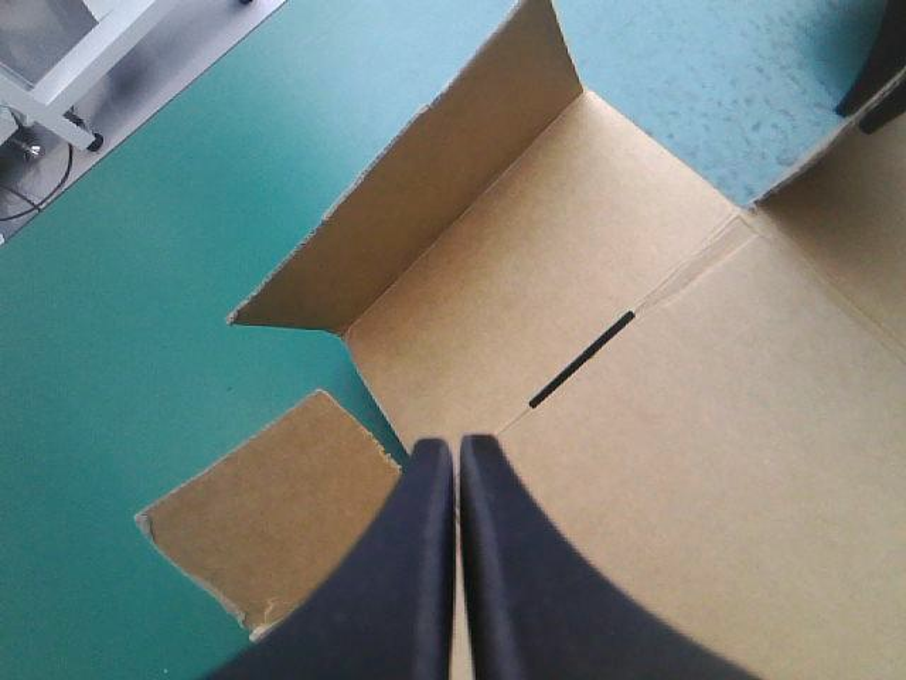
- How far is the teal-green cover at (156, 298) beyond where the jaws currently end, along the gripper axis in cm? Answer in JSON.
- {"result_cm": 32.6}
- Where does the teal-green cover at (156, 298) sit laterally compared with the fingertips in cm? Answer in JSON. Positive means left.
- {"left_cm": 18.6}
